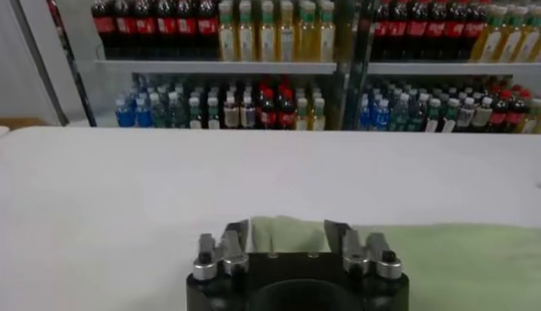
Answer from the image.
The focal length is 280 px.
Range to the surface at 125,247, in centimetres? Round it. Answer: 22
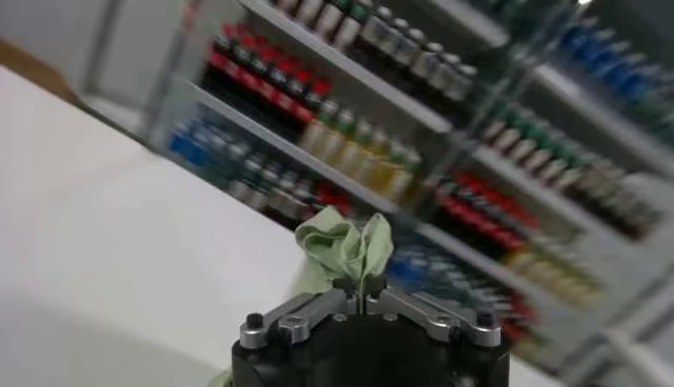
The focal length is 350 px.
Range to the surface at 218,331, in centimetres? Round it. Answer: 36
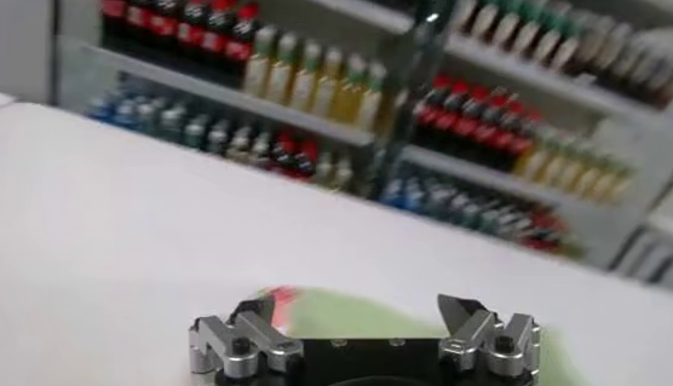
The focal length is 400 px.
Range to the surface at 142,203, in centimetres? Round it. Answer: 41
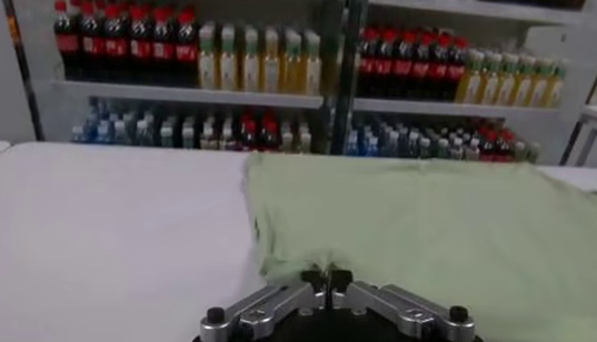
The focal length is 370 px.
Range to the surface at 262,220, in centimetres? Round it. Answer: 42
